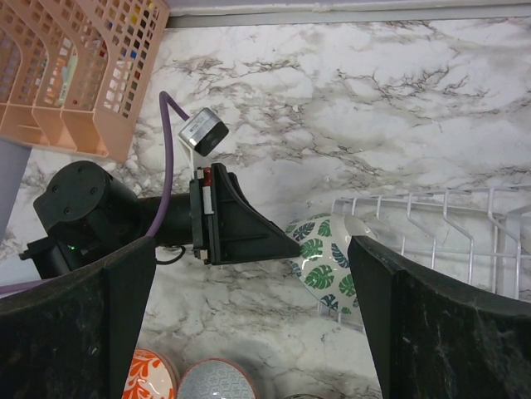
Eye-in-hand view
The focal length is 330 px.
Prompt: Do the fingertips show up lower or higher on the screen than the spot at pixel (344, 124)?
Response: In the photo, the fingertips appear lower than the spot at pixel (344, 124).

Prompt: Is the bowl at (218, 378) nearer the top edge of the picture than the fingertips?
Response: No.

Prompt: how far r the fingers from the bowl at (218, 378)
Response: The bowl at (218, 378) is 13.5 inches away.

